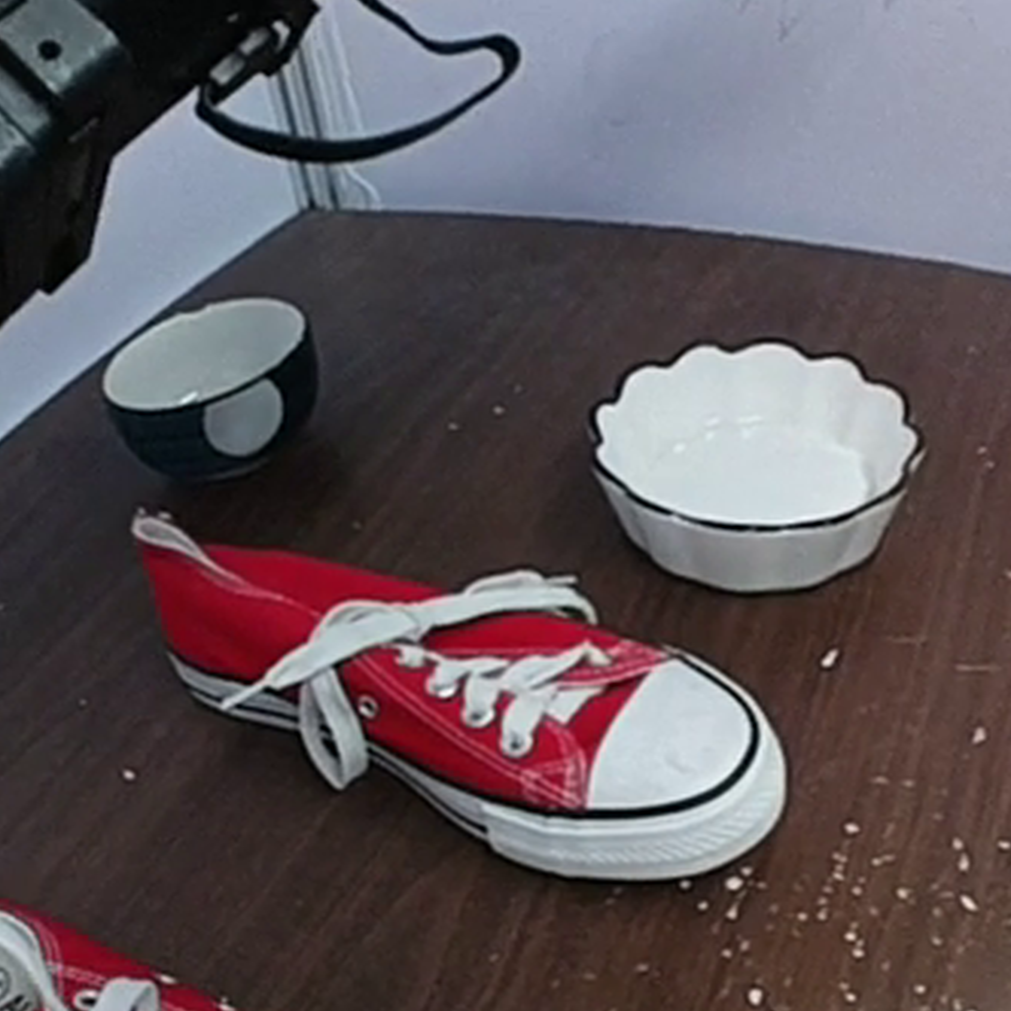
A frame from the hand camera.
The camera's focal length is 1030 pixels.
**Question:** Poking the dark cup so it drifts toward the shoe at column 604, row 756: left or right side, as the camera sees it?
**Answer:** Left

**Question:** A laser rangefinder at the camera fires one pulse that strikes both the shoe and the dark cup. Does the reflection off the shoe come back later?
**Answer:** No

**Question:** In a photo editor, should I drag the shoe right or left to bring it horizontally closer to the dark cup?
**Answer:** Left

